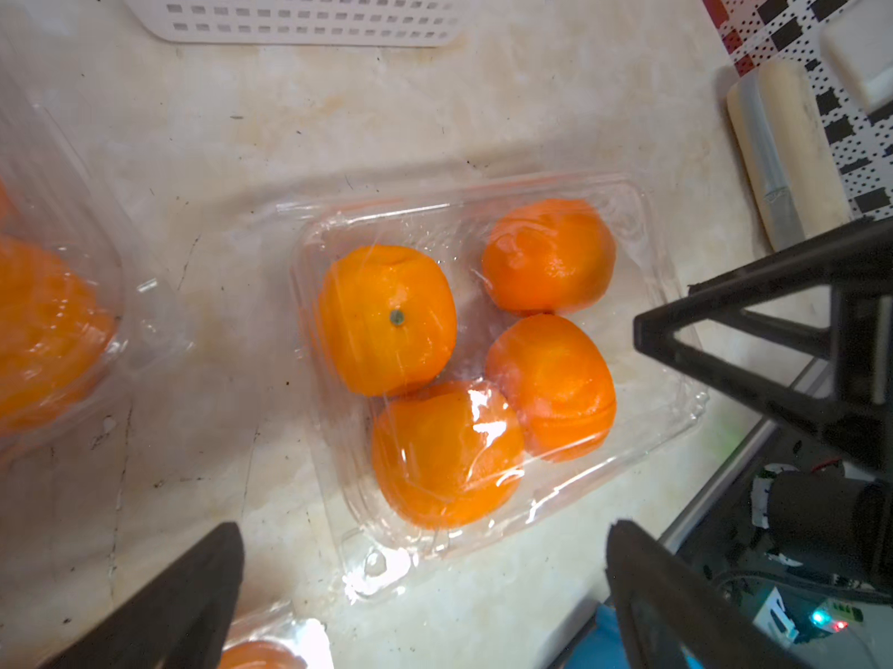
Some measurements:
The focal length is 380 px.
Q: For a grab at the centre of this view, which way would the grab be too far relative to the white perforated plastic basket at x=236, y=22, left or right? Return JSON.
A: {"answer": "right"}
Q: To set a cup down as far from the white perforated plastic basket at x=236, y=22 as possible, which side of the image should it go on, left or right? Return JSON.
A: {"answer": "right"}
